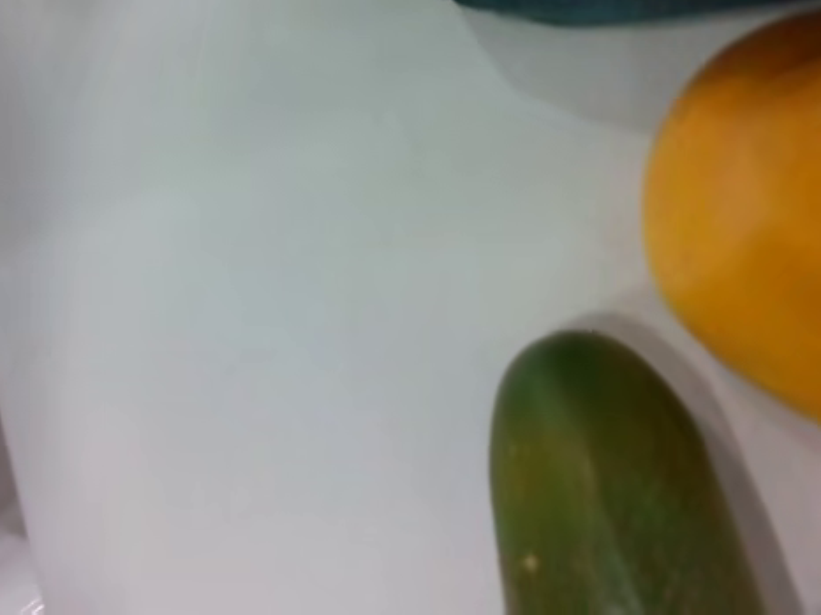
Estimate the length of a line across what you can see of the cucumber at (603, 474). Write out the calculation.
Physical size ≈ 3.7 cm
Opposite edges: (490, 474), (714, 474)
Apparent size = 714 − 490 = 224 px
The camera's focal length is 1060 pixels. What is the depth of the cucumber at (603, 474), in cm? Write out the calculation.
Depth = focal length × physical size ÷ apparent size = 1060 × 3.7 ÷ 224 = 17.5 cm
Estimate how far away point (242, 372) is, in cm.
23.3
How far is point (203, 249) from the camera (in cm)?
24.0
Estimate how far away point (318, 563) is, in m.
0.224
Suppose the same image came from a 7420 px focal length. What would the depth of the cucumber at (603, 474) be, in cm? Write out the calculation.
Depth = focal length × physical size ÷ apparent size = 7420 × 3.7 ÷ 224 = 122.6 cm
